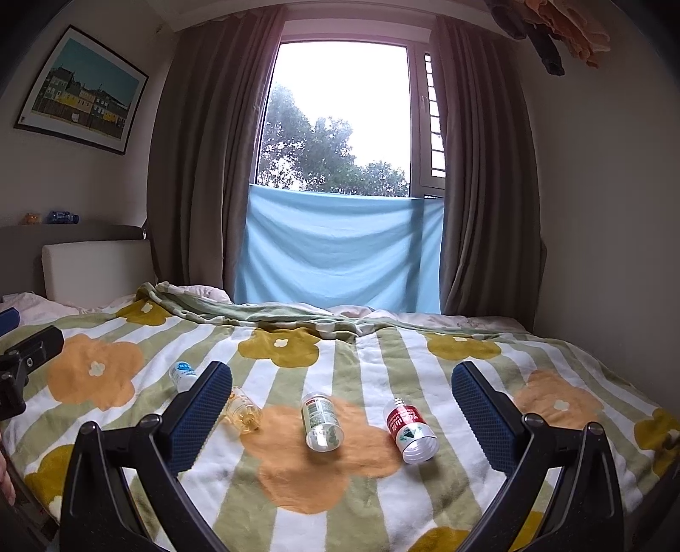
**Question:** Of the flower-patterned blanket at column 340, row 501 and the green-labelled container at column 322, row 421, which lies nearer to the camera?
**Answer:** The flower-patterned blanket.

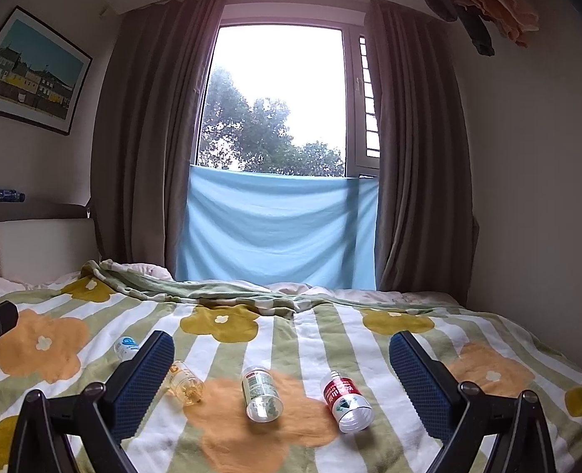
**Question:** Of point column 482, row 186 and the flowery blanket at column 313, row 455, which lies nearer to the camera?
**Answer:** The flowery blanket at column 313, row 455.

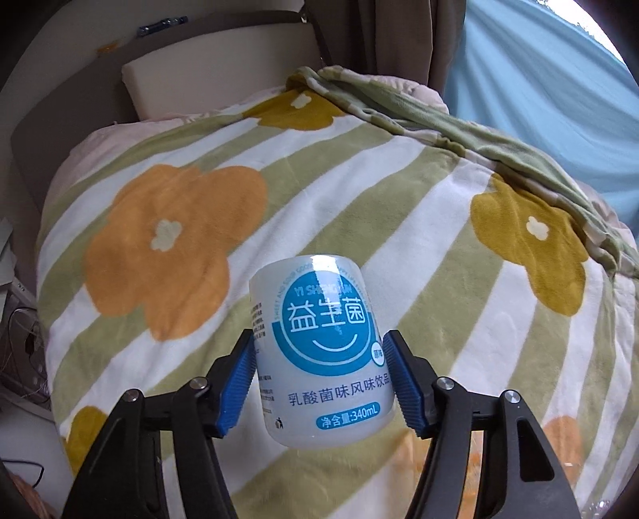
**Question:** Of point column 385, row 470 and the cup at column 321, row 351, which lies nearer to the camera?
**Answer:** The cup at column 321, row 351.

